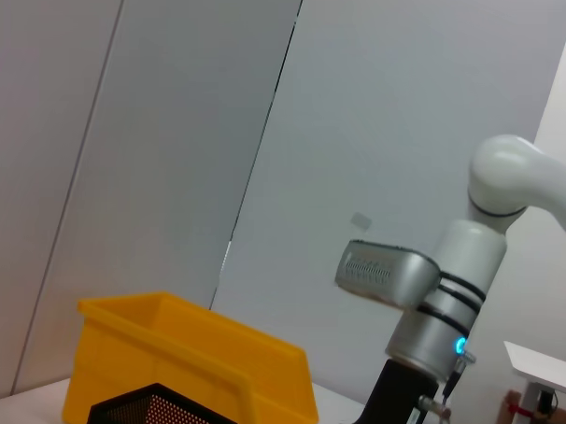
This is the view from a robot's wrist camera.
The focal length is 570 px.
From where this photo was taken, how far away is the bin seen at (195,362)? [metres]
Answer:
0.477
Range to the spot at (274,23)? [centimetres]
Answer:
83.1
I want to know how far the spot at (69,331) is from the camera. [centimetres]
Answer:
61.5
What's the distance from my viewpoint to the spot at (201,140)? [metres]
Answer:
0.744
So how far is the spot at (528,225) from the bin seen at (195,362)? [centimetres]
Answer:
237.9
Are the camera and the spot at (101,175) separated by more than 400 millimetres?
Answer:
yes
